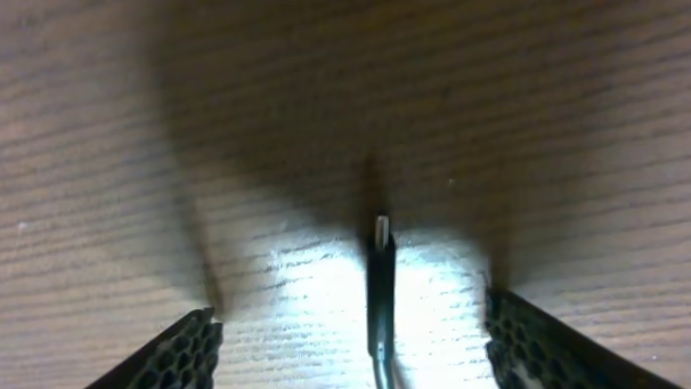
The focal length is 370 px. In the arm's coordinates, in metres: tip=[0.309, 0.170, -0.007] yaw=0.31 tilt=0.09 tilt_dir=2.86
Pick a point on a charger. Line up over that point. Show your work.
Charger: pixel (379, 293)
Spot straight below the gripper: (338, 327)
Gap right in the image ≈ 0.010 m
Gap up in the image ≈ 0.014 m
Image right, in the arm's axes = (cos(yaw), sin(yaw)) = (cos(0.31), sin(0.31)) = (0.952, 0.305)
Image up, in the arm's axes = (-sin(yaw), cos(yaw)) = (-0.305, 0.952)
Move = gap right × image right + gap up × image up = 0.010 × (0.952, 0.305) + 0.014 × (-0.305, 0.952) = (0.005, 0.016) m
Target = tip + move = (0.309, 0.170) + (0.005, 0.016) = (0.314, 0.186) m
Length of the move = √(0.005² + 0.016²) = 0.017 m
Lined up before moving (within 0.02 m)? 0.017 < 0.02, so yes
